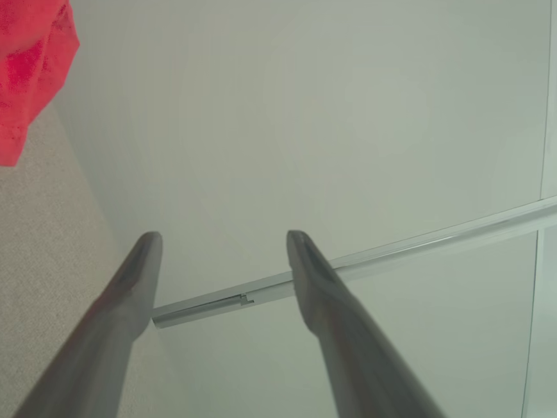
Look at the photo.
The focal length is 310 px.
- depth to the point at [218, 231]: 69.1 centimetres
- the point at [143, 9] depth from viewpoint: 51.4 centimetres
- estimated 3D distance, the point at [218, 231] to the point at [554, 156]: 75.4 centimetres
- how much farther the point at [340, 20] is than the point at [14, 362]: 42.8 centimetres
- distance from the point at [340, 20] to the point at [143, 9]: 34.9 centimetres
- true distance the point at [14, 362] to the point at [445, 369]: 105.1 centimetres
- farther from viewpoint the point at [509, 52] vs the point at [445, 369]: The point at [445, 369]
